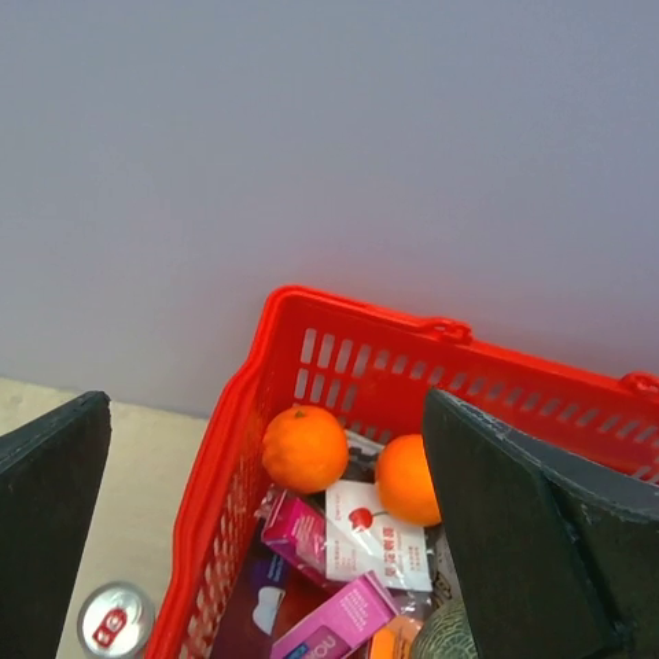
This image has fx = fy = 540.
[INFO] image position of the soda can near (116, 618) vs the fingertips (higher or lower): lower
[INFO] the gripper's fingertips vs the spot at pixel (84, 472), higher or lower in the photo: higher
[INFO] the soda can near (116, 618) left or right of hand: left
